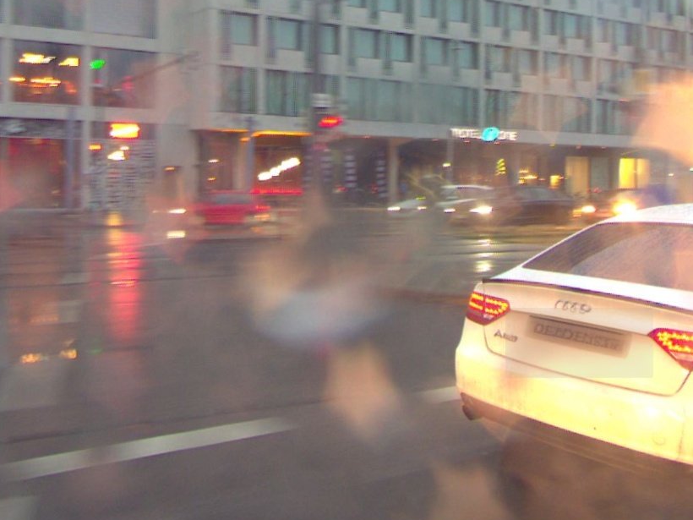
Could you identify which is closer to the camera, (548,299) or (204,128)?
(548,299)

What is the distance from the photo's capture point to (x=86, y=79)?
132ft

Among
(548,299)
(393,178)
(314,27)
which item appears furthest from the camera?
(393,178)

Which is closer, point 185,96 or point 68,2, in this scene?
point 68,2

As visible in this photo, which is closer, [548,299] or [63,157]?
[548,299]

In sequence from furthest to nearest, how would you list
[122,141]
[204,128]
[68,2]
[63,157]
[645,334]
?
[204,128], [122,141], [68,2], [63,157], [645,334]

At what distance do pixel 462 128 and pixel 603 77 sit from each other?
4030 centimetres

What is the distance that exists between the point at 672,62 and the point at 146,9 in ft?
109

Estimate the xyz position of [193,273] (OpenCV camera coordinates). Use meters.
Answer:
(-2.22, 0.21, 11.93)

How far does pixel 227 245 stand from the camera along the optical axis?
602 inches

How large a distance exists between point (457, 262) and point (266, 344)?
460 inches

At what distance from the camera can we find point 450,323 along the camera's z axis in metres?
3.86

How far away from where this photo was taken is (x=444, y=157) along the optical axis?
44971mm

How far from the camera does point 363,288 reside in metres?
10.7

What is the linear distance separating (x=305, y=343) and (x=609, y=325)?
18860 mm

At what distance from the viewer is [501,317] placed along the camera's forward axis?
12.1 ft

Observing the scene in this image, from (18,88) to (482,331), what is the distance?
38937mm

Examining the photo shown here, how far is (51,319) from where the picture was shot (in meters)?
8.06

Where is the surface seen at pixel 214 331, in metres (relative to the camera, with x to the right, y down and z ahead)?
(-2.39, 1.24, 15.01)

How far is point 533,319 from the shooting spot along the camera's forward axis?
141 inches

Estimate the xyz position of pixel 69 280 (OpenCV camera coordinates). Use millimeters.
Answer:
(-3725, 290, 10873)

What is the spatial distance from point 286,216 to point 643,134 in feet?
20.0

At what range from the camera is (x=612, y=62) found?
48.9 feet
